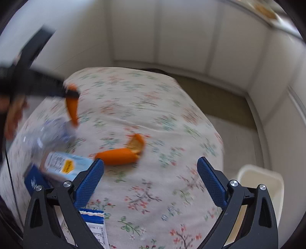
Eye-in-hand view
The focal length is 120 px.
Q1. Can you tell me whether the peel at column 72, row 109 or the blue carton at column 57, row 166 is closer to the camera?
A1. the blue carton

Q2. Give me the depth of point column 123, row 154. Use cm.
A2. 18.7 cm

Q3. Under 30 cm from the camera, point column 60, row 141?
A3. yes

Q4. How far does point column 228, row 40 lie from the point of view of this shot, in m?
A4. 0.495 m

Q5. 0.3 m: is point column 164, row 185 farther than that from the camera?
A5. no

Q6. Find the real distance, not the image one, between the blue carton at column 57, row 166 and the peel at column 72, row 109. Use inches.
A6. 4.4 in

